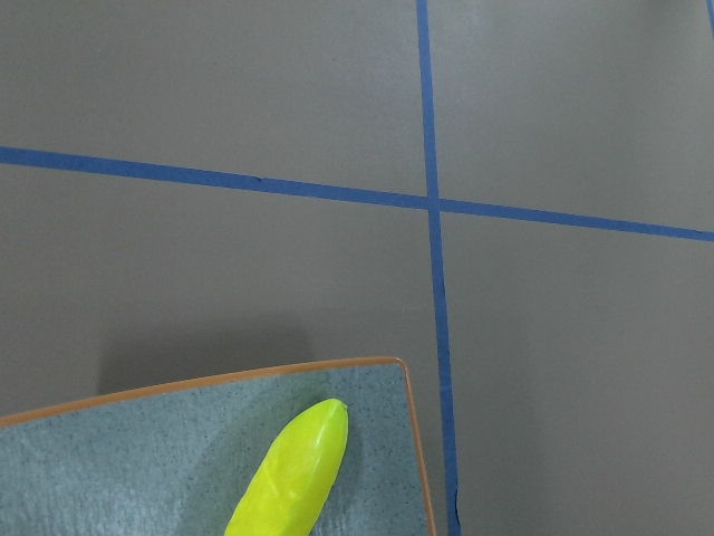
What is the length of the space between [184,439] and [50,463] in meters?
0.06

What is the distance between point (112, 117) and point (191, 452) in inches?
8.13

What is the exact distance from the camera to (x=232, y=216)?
0.34 m

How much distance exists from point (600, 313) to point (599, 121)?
185 mm

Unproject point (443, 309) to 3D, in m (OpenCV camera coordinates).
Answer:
(0.064, 0.030, 0.385)

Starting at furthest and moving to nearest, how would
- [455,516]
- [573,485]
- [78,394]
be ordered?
[573,485] → [455,516] → [78,394]

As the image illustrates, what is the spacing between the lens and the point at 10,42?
0.30 m

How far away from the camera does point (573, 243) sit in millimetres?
449

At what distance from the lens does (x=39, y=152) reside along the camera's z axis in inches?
11.75

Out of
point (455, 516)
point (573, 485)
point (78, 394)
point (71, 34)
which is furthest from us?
point (573, 485)

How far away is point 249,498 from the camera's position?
0.803 feet

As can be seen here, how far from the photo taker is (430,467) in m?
0.36

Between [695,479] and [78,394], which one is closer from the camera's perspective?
[78,394]

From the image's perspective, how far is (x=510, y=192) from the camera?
0.43 m

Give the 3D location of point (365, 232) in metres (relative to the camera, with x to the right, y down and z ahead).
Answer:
(0.006, -0.027, 0.372)

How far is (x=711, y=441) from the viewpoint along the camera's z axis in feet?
1.54

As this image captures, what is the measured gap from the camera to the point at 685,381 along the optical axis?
1.546 ft

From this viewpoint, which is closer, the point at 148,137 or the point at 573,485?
the point at 148,137

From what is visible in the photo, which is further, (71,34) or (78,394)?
(71,34)

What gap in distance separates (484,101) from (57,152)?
1.061 ft

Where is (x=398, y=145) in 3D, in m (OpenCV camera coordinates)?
(0.032, -0.095, 0.397)

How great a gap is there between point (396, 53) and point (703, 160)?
14.30 inches
